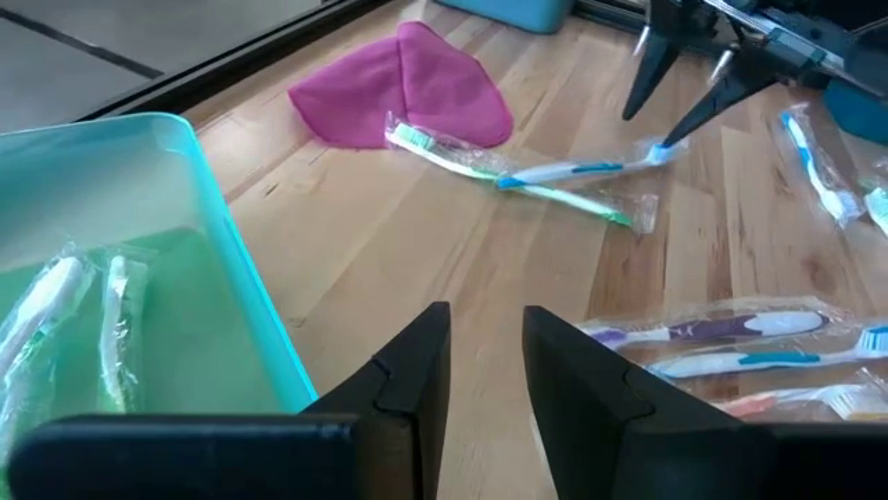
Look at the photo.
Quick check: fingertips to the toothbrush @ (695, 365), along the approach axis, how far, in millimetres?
Estimated 108 millimetres.
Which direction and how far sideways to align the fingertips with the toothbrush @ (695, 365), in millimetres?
123 millimetres to the right.
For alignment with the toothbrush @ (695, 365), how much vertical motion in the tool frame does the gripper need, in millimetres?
Move 83 millimetres down.
